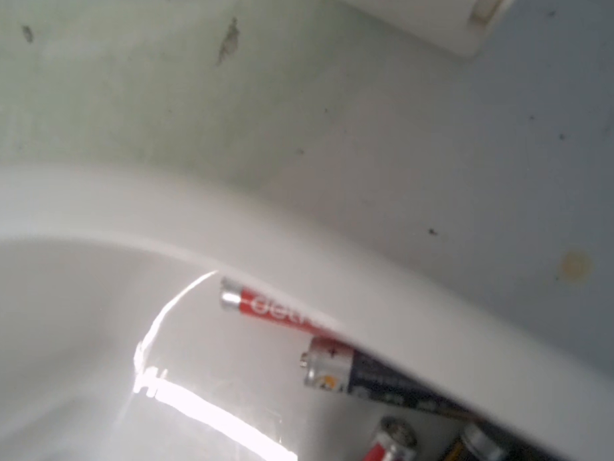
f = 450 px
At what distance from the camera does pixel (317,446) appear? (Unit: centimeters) 10.3 cm
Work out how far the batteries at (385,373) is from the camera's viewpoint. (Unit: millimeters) 95 mm
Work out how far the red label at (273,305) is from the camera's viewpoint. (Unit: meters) 0.099 m
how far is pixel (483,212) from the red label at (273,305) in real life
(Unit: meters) 0.049 m
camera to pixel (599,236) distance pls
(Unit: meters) 0.088 m
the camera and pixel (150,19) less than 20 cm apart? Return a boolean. true
